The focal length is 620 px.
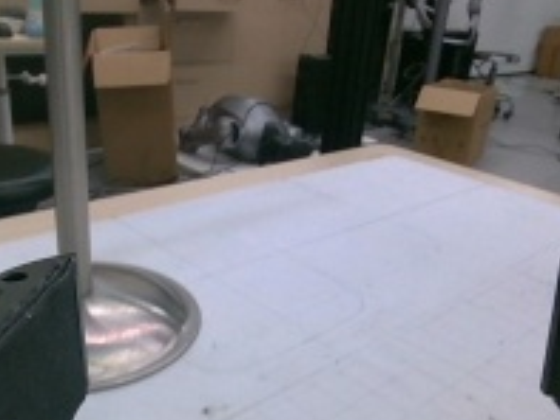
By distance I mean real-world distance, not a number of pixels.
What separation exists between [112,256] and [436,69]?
3471mm

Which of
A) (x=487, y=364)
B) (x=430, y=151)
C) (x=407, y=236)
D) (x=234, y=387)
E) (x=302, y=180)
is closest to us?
(x=234, y=387)

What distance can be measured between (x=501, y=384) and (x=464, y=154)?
9.209ft

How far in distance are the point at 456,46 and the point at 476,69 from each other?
0.639m

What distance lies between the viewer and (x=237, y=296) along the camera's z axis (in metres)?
0.411

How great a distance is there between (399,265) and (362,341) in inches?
4.87

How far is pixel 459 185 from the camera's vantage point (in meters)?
0.683

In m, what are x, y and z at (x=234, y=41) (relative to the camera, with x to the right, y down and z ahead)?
(-0.234, -0.848, 3.190)

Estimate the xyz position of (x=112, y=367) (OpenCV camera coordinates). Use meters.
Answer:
(-0.089, 0.084, 0.318)

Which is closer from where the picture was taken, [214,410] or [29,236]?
[214,410]

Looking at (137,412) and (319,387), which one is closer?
(137,412)

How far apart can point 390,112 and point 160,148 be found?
1651mm

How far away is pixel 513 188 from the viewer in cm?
69.6

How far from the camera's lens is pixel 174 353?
1.112 ft

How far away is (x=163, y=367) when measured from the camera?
0.330 meters

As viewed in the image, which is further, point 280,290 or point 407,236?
point 407,236

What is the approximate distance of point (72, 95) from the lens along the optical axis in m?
0.322

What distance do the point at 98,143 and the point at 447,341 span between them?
2647 mm

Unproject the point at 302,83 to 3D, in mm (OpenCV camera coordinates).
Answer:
(116, -665, 3355)

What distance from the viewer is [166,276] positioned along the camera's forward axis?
420mm

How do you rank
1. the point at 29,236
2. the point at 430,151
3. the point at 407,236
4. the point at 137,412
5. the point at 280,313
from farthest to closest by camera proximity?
the point at 430,151 → the point at 407,236 → the point at 29,236 → the point at 280,313 → the point at 137,412

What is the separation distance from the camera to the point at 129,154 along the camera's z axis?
243.2 cm

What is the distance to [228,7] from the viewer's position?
285.0 centimetres
